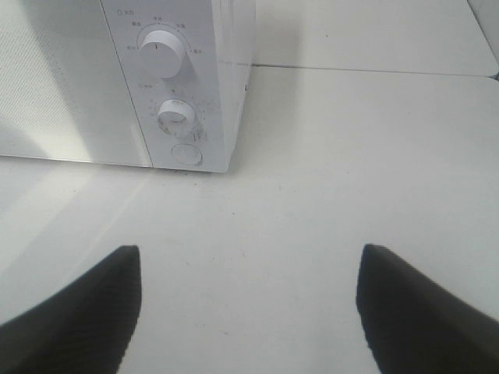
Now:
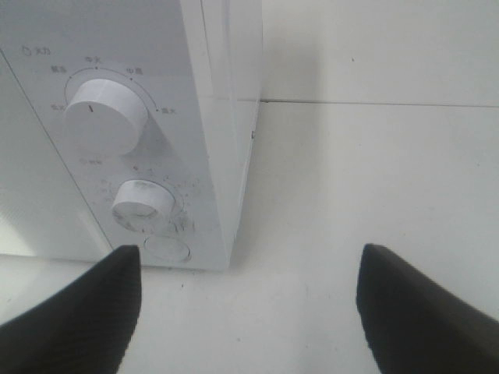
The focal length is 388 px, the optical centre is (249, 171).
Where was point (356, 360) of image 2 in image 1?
[309, 226]
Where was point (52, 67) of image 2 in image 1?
[133, 22]
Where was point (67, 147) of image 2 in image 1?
[132, 75]
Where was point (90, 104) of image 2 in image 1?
[156, 44]
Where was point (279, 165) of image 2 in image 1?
[265, 111]
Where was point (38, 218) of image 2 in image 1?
[101, 130]
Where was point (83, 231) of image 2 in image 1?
[130, 140]
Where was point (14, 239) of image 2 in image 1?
[79, 148]
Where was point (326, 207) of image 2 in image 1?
[297, 139]
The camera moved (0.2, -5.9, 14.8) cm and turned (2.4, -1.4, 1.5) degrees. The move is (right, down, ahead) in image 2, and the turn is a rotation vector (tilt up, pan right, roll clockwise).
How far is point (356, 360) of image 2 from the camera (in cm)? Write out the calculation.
In image 1: (309, 226)
Lens distortion: small
Without the rotation = (309, 226) rotated by (-2.4, 1.4, -1.5) degrees = (321, 241)
Disparity in y = 241 − 360 = -119 px
Pixels from centre = 241 − 171 = 70 px
Depth = (focal length × move down − pixels from centre × move ahead) / disparity = (388 × (-5.9) − 70 × 14.8) / (-119) = (-2289.2 − 1036) / (-119) = -3325.2 / (-119) = 27.9 cm
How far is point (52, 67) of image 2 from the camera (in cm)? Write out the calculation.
In image 1: (133, 22)
Lens distortion: small
Without the rotation = (133, 22) rotated by (-2.4, 1.4, -1.5) degrees = (141, 44)
Disparity in x = 141 − 52 = 89 px
Pixels from centre = 141 − 249 = -108 px
Depth = (focal length × move right − pixels from centre × move ahead) / disparity = (388 × 0.2 − (-108) × 14.8) / 89 = (77.6 − (-1598.4)) / 89 = 1676 / 89 = 18.8 cm
